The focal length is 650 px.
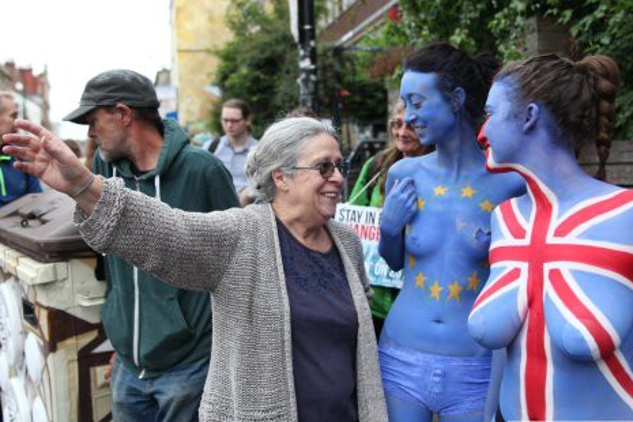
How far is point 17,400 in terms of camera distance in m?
3.21

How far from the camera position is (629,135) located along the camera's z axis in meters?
4.70

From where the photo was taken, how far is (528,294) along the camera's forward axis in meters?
1.57

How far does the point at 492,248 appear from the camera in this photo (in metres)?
1.73

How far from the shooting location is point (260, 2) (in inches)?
892

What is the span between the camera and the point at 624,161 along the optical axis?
481cm

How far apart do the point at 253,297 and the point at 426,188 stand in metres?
0.74

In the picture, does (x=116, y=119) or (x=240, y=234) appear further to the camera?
(x=116, y=119)

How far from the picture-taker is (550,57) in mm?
1662

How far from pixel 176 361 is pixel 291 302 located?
72cm

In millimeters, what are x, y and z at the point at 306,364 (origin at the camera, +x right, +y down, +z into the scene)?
(-27, 440, 1871)

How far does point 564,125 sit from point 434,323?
77 centimetres

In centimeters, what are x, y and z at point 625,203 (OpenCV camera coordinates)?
(71, -2, 147)

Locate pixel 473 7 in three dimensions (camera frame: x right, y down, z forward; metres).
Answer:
(1.56, -2.02, 6.35)

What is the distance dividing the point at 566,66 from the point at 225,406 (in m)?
1.31

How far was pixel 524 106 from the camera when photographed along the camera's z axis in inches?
63.8

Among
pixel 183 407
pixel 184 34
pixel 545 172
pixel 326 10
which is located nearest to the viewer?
pixel 545 172

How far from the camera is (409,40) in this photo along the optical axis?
7398 millimetres

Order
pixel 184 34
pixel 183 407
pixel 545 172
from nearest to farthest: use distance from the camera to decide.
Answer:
pixel 545 172 → pixel 183 407 → pixel 184 34

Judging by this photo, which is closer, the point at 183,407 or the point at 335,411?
the point at 335,411

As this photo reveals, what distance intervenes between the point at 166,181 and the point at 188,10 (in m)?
40.2

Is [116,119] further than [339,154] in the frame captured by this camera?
Yes

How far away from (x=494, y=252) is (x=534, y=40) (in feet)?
14.9
